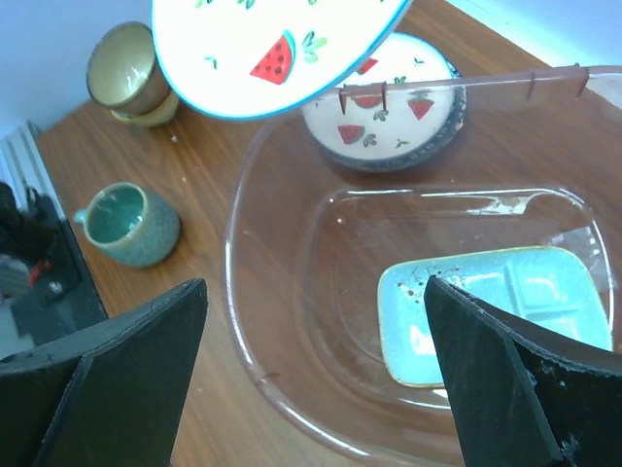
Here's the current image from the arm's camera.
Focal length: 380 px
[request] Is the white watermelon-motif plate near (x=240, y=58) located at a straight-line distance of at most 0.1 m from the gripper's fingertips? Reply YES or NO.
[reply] NO.
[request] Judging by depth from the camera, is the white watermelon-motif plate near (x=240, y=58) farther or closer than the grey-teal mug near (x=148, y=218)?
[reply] closer
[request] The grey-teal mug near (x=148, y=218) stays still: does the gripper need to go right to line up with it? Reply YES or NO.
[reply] NO.
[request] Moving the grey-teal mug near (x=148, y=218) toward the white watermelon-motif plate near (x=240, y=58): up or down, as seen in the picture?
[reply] up
